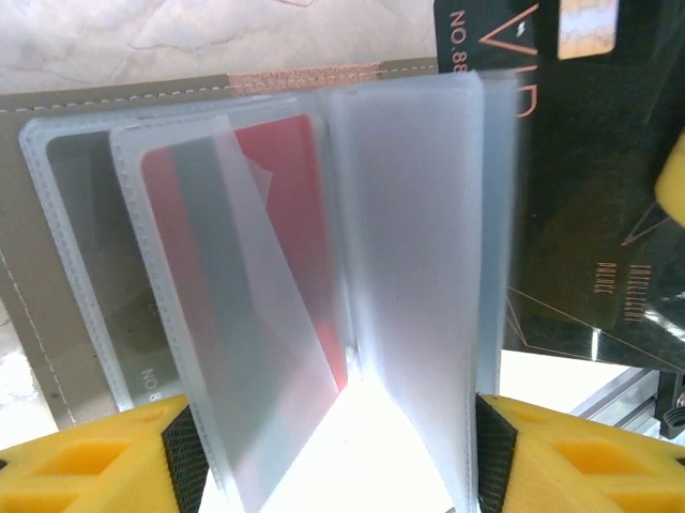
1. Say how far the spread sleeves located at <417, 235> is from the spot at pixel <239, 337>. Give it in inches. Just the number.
1.8
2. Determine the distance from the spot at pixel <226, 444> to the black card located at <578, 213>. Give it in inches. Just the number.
3.6
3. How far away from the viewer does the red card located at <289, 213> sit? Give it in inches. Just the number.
4.2
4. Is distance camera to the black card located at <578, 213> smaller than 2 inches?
No
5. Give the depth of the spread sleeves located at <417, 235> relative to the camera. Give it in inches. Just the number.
3.6
